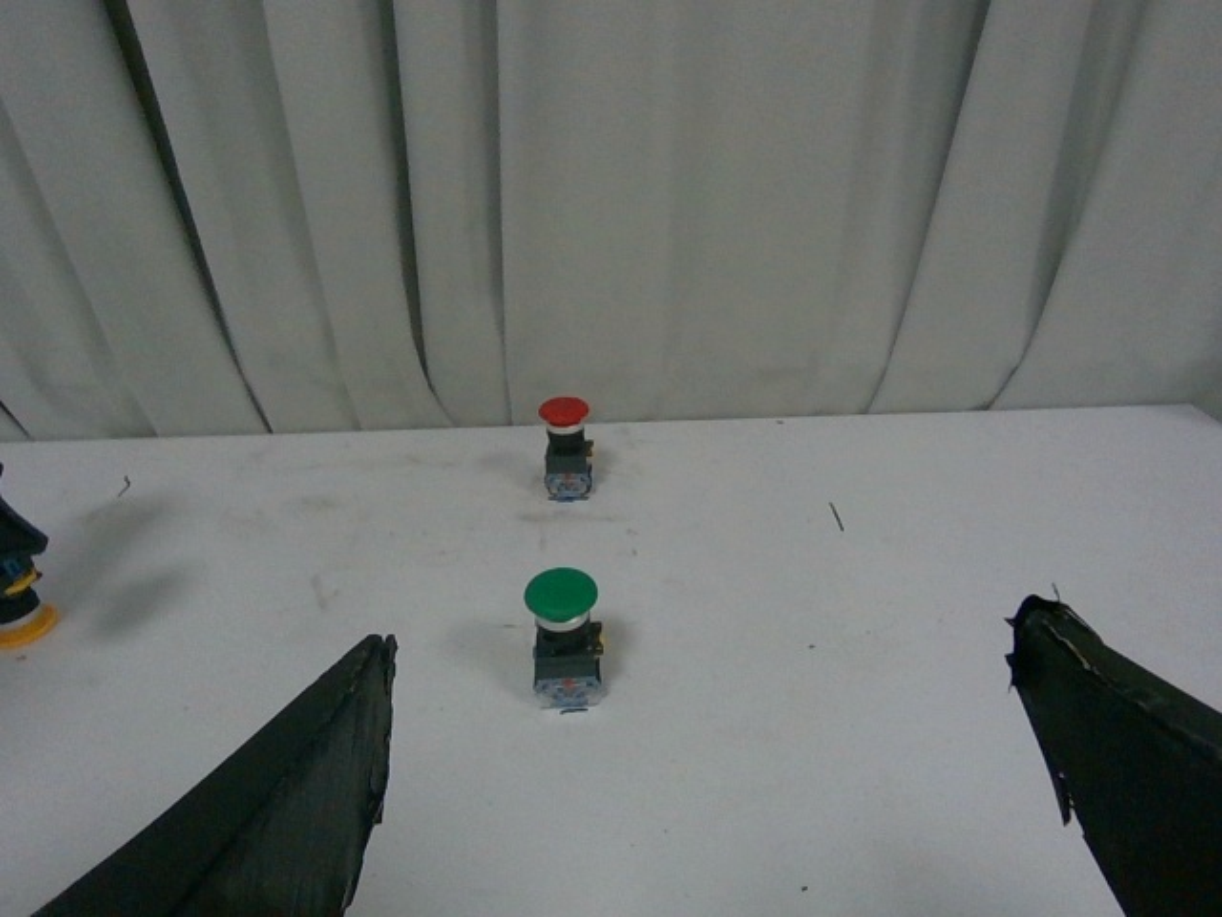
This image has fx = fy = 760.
Operator: Please tell me the depth of the round cap located at (562, 597) as seen from the camera. Measure in mm. Answer in a sentence.
Robot: The scene depth at the round cap located at (562, 597) is 392 mm.
Operator: I need the width of the round cap located at (562, 597). Measure in mm. Answer in a sentence.
Robot: The round cap located at (562, 597) is roughly 36 mm across.
